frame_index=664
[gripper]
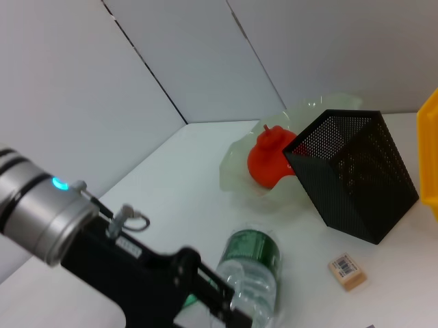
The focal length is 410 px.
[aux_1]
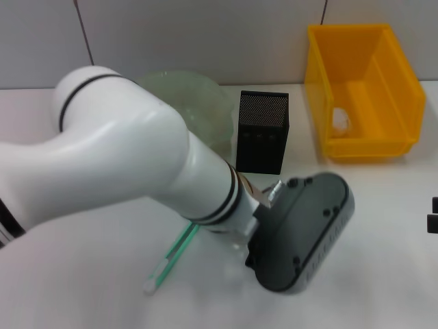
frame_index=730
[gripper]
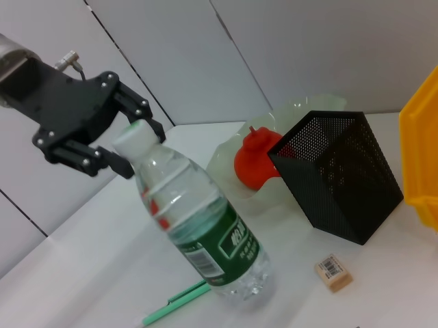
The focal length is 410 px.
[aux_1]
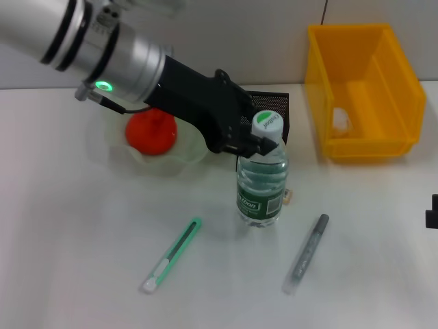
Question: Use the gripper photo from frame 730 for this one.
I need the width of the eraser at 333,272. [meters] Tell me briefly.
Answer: Around 0.024 metres, I'd say.

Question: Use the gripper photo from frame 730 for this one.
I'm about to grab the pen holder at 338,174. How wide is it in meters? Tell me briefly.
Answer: About 0.098 metres.

